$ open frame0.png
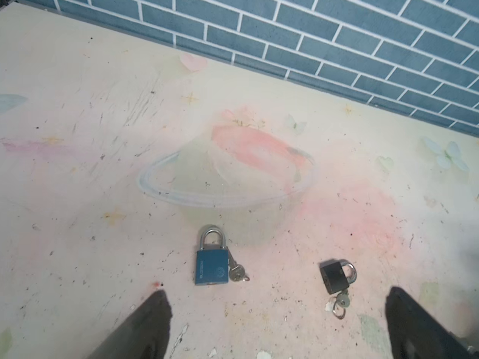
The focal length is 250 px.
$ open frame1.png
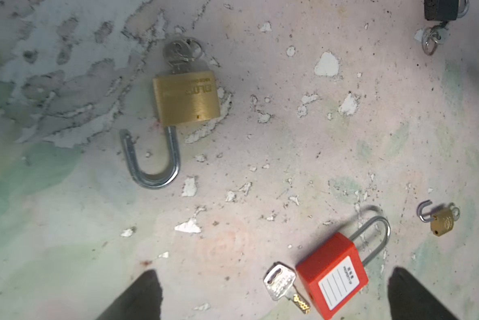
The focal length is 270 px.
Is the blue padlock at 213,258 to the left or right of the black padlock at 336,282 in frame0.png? left
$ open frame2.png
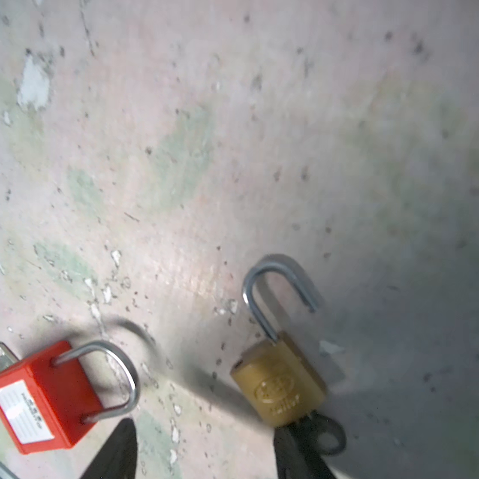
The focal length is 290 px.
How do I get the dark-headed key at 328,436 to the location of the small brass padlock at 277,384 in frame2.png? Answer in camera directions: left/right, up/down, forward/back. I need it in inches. left: 0.7 in; up: 0.7 in; back: 0.3 in
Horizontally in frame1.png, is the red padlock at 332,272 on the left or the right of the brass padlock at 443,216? left
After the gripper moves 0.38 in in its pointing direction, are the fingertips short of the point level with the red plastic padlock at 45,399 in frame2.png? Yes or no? yes
